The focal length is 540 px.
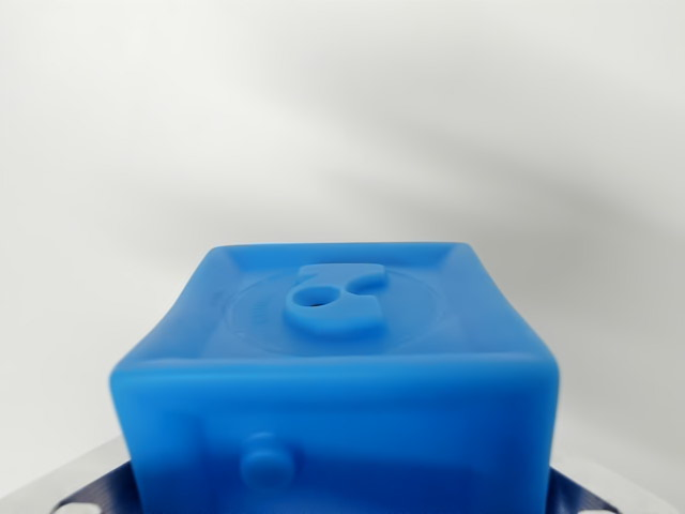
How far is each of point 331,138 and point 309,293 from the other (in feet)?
0.513

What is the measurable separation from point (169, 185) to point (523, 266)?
166mm

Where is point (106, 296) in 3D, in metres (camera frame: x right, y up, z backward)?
(-0.116, -0.018, -0.258)

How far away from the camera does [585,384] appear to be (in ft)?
0.888

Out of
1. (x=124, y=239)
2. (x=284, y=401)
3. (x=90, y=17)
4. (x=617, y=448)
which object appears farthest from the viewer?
(x=617, y=448)

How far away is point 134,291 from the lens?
257 mm

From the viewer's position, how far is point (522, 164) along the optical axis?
24.0cm

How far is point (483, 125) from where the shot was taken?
23.5 centimetres

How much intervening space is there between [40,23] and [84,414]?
18.4 cm

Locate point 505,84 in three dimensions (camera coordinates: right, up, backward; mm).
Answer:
(65, 74, -230)

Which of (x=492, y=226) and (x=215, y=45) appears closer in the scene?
(x=215, y=45)

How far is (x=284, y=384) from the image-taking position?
0.070 meters

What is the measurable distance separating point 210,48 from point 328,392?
0.196 meters

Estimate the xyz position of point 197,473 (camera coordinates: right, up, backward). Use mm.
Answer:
(-22, -30, -76)

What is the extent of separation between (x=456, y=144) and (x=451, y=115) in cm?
1.3

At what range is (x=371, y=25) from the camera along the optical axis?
8.79 inches

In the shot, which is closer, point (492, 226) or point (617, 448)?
point (492, 226)

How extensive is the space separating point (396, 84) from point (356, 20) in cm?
3.0

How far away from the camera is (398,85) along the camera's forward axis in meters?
0.230

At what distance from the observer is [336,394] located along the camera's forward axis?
0.232ft

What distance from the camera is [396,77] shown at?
0.229m

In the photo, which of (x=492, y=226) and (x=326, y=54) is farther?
(x=492, y=226)

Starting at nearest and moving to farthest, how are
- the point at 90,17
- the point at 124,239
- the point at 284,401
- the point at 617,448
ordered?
1. the point at 284,401
2. the point at 90,17
3. the point at 124,239
4. the point at 617,448
